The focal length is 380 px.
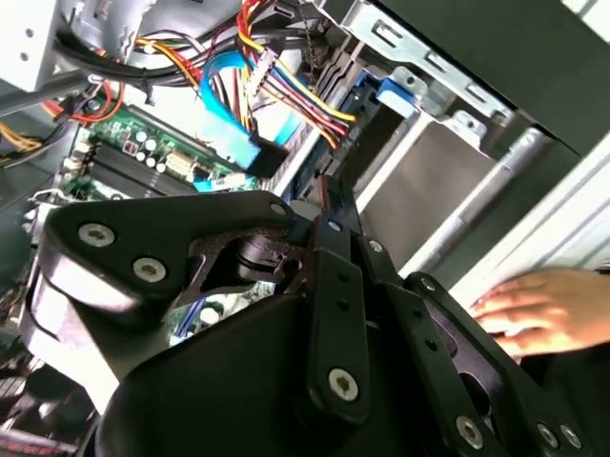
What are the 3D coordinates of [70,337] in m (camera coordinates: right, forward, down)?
(-0.044, 0.070, 0.021)

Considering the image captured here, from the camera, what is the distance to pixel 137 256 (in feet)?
0.238

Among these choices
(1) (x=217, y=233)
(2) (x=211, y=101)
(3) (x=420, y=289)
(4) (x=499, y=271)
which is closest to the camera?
(1) (x=217, y=233)

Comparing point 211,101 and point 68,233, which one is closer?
point 68,233

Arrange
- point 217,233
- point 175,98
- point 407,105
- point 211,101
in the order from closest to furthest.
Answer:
point 217,233 → point 211,101 → point 407,105 → point 175,98

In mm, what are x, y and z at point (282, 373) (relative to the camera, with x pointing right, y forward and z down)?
(-4, 70, 28)

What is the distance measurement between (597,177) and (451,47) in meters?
0.311

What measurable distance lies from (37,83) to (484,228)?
0.214 m

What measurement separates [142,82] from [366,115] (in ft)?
0.565

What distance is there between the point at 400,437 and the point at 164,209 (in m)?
0.069

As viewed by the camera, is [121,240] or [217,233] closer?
[121,240]

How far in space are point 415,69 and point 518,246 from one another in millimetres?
306

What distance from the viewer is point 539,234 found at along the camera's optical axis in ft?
1.277

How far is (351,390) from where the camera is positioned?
0.213ft

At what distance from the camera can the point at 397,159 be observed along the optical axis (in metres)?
0.185

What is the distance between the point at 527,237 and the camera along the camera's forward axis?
391 mm

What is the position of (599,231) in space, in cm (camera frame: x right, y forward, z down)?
(30.7, 38.8, 0.5)

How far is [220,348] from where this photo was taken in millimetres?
69

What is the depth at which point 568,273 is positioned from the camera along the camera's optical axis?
1.319 ft

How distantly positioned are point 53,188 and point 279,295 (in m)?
0.341

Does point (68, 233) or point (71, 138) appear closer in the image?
point (68, 233)

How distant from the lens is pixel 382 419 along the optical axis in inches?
2.78

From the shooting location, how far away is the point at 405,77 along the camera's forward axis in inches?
6.42
